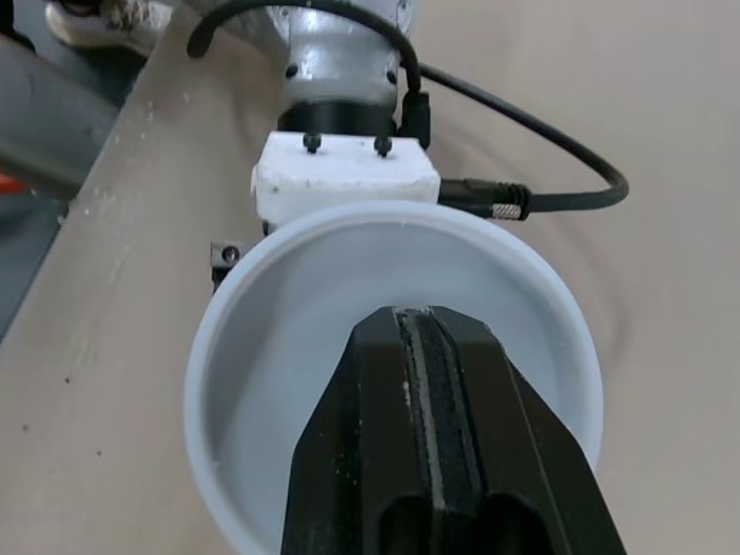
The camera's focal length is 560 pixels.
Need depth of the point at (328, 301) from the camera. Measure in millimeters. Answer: It's about 105 mm away.
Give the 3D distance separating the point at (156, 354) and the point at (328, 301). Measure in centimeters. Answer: approx 13.8 cm
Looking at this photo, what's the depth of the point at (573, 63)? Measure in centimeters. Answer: Close to 28.6 cm.
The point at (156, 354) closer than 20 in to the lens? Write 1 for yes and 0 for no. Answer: 1
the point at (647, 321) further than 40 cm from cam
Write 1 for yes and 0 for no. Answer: 0
